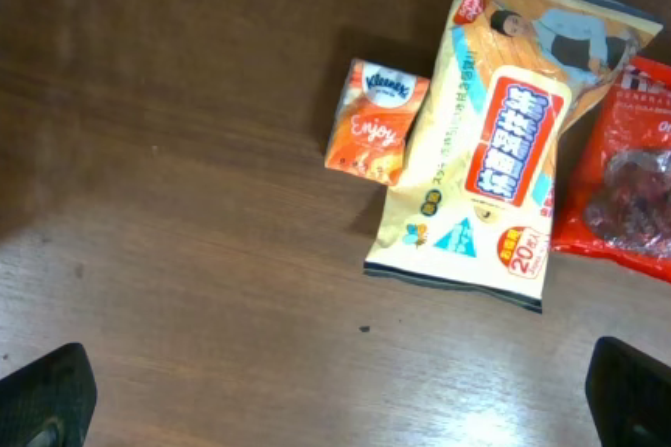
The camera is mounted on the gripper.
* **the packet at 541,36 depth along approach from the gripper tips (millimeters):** 263
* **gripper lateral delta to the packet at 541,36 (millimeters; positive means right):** 126
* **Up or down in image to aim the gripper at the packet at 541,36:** up
